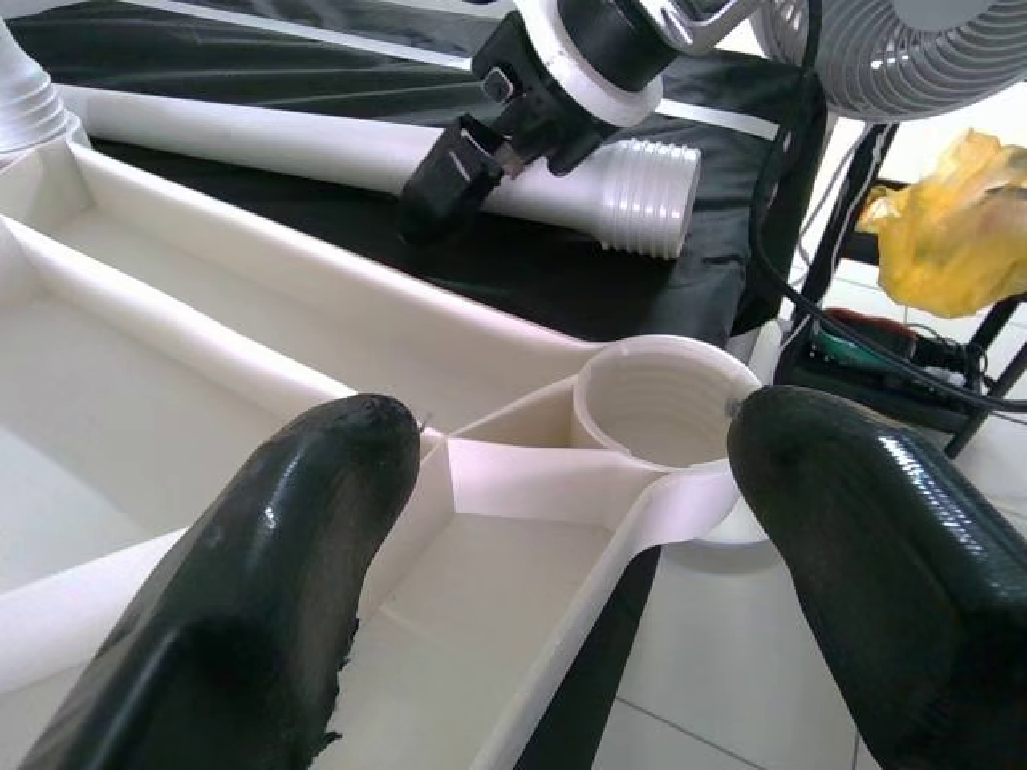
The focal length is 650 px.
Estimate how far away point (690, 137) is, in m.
0.444
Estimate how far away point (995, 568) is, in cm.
5.8
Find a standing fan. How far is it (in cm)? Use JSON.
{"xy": [899, 48], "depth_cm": 37.1}
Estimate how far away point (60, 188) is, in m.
0.309
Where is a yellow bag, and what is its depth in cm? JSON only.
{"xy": [957, 223], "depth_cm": 76.4}
